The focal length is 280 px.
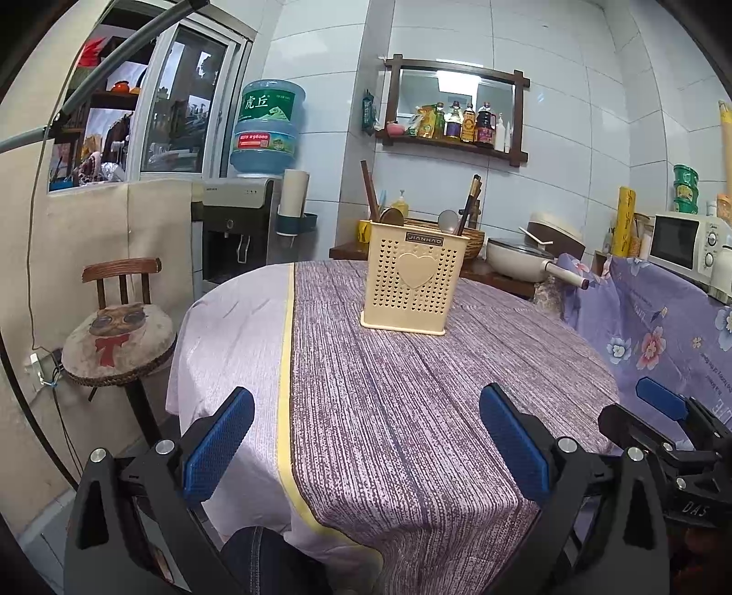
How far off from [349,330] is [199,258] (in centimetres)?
89.6

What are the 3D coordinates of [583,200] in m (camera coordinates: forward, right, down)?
(1.059, 1.132, -0.556)

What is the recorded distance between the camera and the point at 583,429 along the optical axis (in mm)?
219

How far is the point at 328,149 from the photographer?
98.6 centimetres

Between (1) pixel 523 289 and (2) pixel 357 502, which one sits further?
(1) pixel 523 289

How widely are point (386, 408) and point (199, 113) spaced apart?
1271 millimetres

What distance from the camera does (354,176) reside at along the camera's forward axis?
1123 mm

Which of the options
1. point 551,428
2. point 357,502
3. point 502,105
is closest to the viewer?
point 357,502

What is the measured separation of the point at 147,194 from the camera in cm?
65.6

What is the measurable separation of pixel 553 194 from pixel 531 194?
0.414ft

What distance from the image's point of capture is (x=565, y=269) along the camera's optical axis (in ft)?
2.653

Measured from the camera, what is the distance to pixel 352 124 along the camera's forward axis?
95.8 cm

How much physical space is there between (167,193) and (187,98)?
45.2 centimetres

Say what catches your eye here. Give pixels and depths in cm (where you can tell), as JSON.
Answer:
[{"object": "water dispenser", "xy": [239, 228]}, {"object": "round table", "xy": [412, 412], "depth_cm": 25.0}, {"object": "metal spoon", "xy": [448, 220], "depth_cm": 41.4}, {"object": "wooden chair", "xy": [119, 330]}, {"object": "cream perforated utensil holder", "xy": [414, 280], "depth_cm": 38.8}]

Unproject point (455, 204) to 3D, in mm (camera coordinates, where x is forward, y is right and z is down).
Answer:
(1281, 440, -511)

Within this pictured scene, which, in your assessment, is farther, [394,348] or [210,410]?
[394,348]

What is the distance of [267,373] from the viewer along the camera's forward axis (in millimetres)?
276

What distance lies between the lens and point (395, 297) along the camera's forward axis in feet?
1.322
